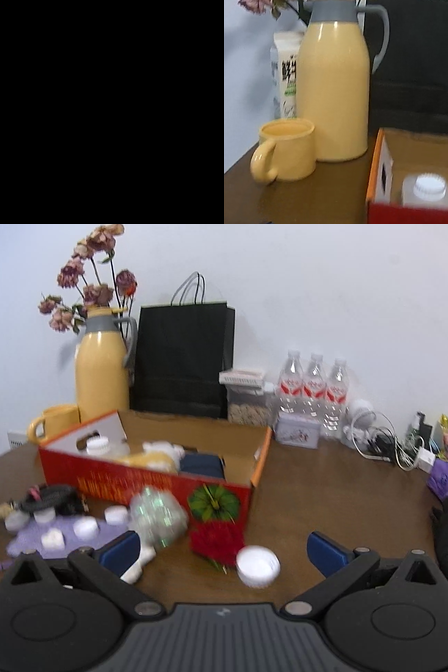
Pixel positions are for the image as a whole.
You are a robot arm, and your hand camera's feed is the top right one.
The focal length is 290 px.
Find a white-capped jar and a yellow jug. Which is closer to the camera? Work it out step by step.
White-capped jar: at (428, 189), depth: about 34.4 cm
Yellow jug: at (332, 86), depth: about 48.3 cm
Compare the depths: 34.4 < 48.3
Closer to the camera: white-capped jar
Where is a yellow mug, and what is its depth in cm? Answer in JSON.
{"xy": [286, 154], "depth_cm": 44.2}
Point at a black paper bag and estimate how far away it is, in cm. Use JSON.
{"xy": [425, 63], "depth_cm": 60.1}
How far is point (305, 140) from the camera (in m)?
0.454
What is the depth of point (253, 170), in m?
0.400
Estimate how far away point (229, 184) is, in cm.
43.9
